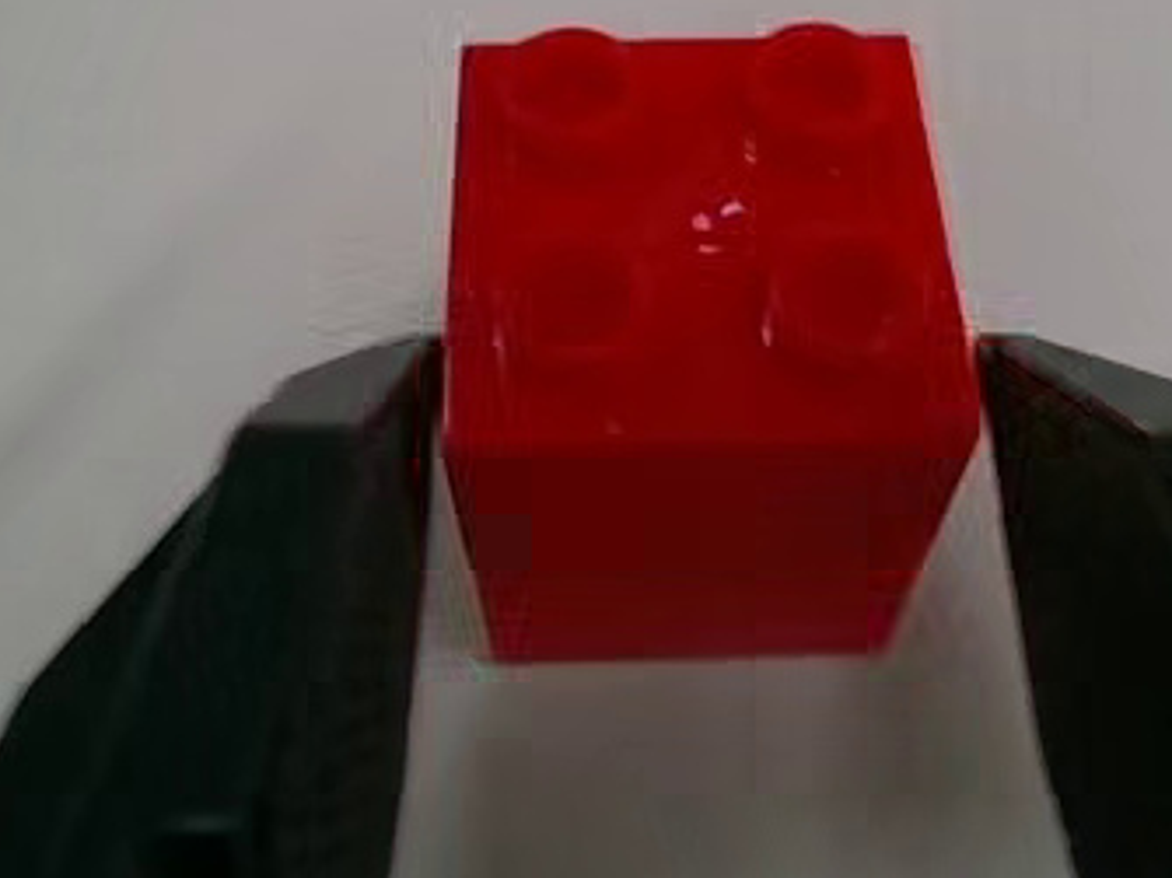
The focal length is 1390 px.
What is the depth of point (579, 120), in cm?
9.6
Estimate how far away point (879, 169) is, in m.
0.10
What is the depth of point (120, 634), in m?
0.07
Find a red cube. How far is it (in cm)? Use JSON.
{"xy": [708, 348], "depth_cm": 8.7}
